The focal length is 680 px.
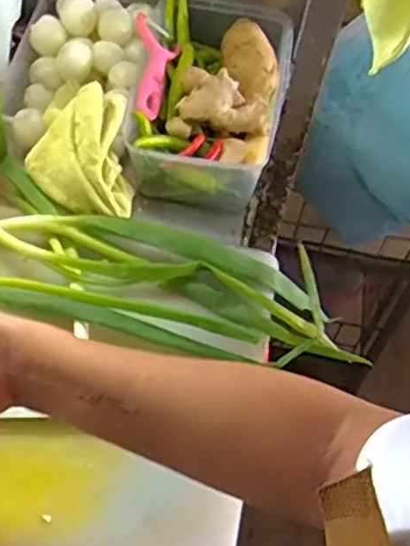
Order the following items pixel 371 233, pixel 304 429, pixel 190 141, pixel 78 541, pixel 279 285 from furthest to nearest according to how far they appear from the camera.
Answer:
pixel 371 233 > pixel 190 141 > pixel 279 285 > pixel 78 541 > pixel 304 429

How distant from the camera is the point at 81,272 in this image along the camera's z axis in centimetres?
64.9

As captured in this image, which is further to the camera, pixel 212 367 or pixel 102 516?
pixel 102 516

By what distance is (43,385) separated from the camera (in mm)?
443

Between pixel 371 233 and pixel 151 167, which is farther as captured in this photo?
pixel 371 233

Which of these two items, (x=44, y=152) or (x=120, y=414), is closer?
(x=120, y=414)

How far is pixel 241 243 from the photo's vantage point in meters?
0.726

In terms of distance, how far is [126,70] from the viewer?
2.536ft

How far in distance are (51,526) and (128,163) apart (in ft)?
1.240

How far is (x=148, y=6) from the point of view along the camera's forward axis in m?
0.837

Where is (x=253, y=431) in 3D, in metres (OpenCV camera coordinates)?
(0.030, 0.097, 0.408)

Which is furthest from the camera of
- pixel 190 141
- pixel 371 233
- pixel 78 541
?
pixel 371 233

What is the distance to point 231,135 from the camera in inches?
29.99

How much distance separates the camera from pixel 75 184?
0.667 m

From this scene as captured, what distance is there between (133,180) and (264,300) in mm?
208

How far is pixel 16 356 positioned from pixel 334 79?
25.17 inches

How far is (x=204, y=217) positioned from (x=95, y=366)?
1.159ft

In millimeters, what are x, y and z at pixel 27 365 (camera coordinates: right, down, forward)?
(-118, 62, 444)

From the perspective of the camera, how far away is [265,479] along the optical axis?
1.342 feet

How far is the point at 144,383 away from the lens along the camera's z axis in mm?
429

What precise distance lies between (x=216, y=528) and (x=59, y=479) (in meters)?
0.136

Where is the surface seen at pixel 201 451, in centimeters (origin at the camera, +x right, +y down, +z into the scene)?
(-0.2, 11.2, 41.9)

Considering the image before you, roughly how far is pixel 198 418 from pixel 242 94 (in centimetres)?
43.0
